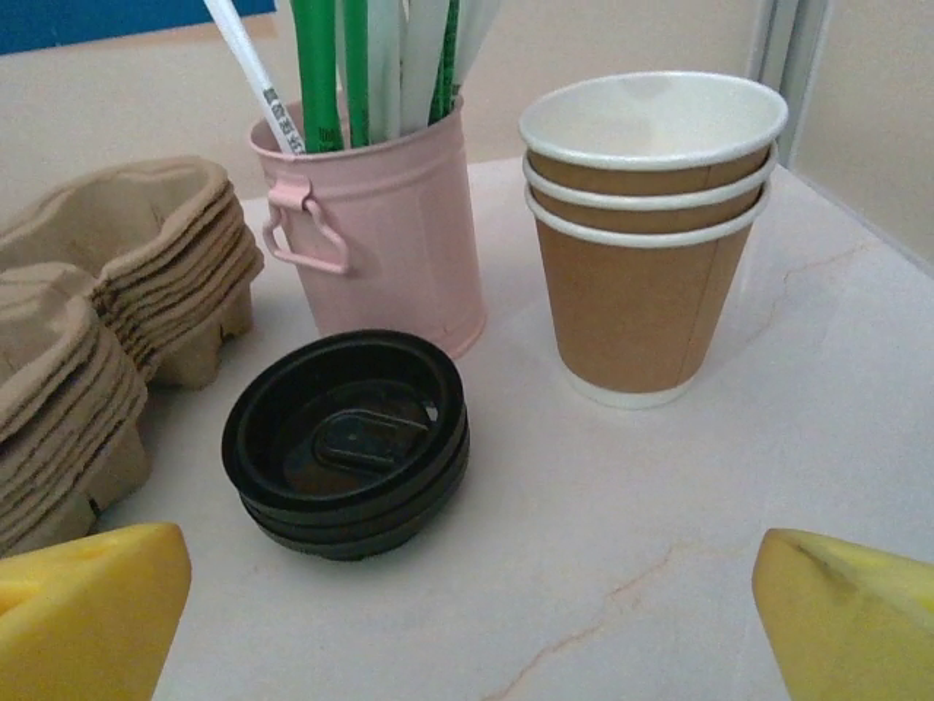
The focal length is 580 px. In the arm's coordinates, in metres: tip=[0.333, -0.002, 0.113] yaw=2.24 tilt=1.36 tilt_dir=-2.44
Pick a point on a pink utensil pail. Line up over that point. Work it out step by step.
Pink utensil pail: at (383, 235)
Spot straight below the gripper: below the picture
Gap right in the picture ≈ -0.039 m
Gap up in the picture ≈ 0.158 m
Picture right, in the arm's axes = (cos(yaw), sin(yaw)) = (cos(2.24), sin(2.24)) = (-0.620, 0.784)
Picture up, in the arm's axes = (-sin(yaw), cos(yaw)) = (-0.784, -0.620)
Move = gap right × picture right + gap up × picture up = -0.039 × (-0.620, 0.784) + 0.158 × (-0.784, -0.620) = (-0.100, -0.129) m
Goal = tip + move = (0.333, -0.002) + (-0.100, -0.129) = (0.233, -0.131) m
Distance to move = √((-0.100)² + (-0.129)²) = 0.163 m
Lined up already (within 0.02 m)? 0.163 ≥ 0.02, so no
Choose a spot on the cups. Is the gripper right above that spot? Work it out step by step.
Cups: at (650, 235)
Spot straight below the gripper: below the picture
Gap right in the picture ≈ 0.056 m
Gap up in the picture ≈ 0.114 m
Picture right, in the arm's axes = (cos(yaw), sin(yaw)) = (cos(2.24), sin(2.24)) = (-0.620, 0.784)
Picture up, in the arm's axes = (-sin(yaw), cos(yaw)) = (-0.784, -0.620)
Move = gap right × picture right + gap up × picture up = 0.056 × (-0.620, 0.784) + 0.114 × (-0.784, -0.620) = (-0.124, -0.027) m
Goal = tip + move = (0.333, -0.002) + (-0.124, -0.027) = (0.209, -0.029) m
Distance to move = √((-0.124)² + (-0.027)²) = 0.127 m
Lined up (within 0.02 m)? 0.127 ≥ 0.02, so no
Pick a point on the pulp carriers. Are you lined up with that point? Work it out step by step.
Pulp carriers: at (102, 336)
Spot straight below the gripper: below the picture
Gap right in the picture ≈ -0.142 m
Gap up in the picture ≈ 0.115 m
Picture right, in the arm's axes = (cos(yaw), sin(yaw)) = (cos(2.24), sin(2.24)) = (-0.620, 0.784)
Picture up, in the arm's axes = (-sin(yaw), cos(yaw)) = (-0.784, -0.620)
Move = gap right × picture right + gap up × picture up = -0.142 × (-0.620, 0.784) + 0.115 × (-0.784, -0.620) = (-0.002, -0.183) m
Goal = tip + move = (0.333, -0.002) + (-0.002, -0.183) = (0.331, -0.185) m
Distance to move = √((-0.002)² + (-0.183)²) = 0.183 m
Lined up (within 0.02 m)? 0.183 ≥ 0.02, so no
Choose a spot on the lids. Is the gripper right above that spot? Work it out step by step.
Lids: at (348, 460)
Spot straight below the gripper: below the picture
Gap right in the picture ≈ -0.055 m
Gap up in the picture ≈ 0.088 m
Picture right, in the arm's axes = (cos(yaw), sin(yaw)) = (cos(2.24), sin(2.24)) = (-0.620, 0.784)
Picture up, in the arm's axes = (-sin(yaw), cos(yaw)) = (-0.784, -0.620)
Move = gap right × picture right + gap up × picture up = -0.055 × (-0.620, 0.784) + 0.088 × (-0.784, -0.620) = (-0.035, -0.098) m
Goal = tip + move = (0.333, -0.002) + (-0.035, -0.098) = (0.298, -0.100) m
Distance to move = √((-0.035)² + (-0.098)²) = 0.104 m
Lined up (within 0.02 m)? 0.104 ≥ 0.02, so no
